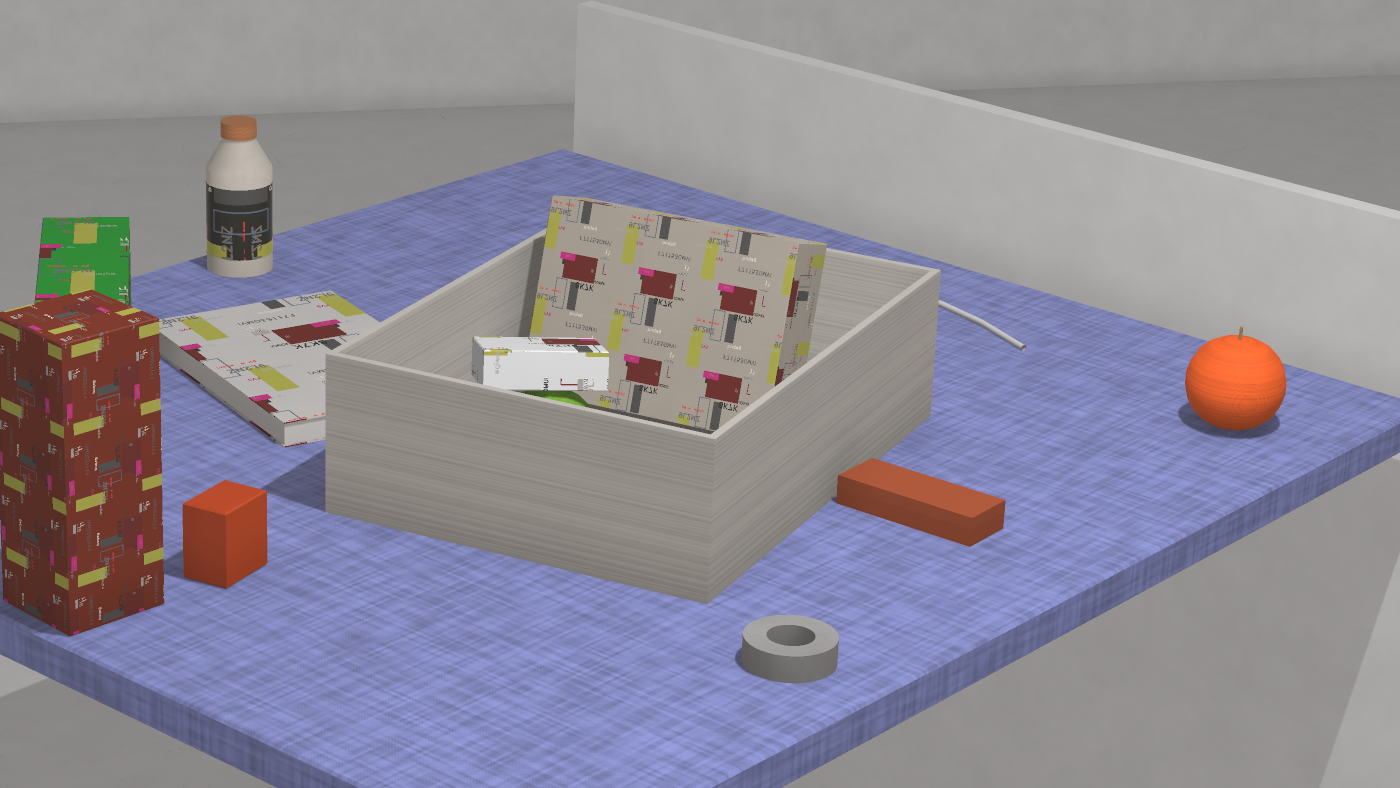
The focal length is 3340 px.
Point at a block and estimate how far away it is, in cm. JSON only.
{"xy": [921, 502], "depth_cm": 236.9}
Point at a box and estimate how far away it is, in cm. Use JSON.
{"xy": [677, 306], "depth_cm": 249.3}
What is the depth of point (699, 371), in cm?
248.7
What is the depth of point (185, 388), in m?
2.57
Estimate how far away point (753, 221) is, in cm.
301.2
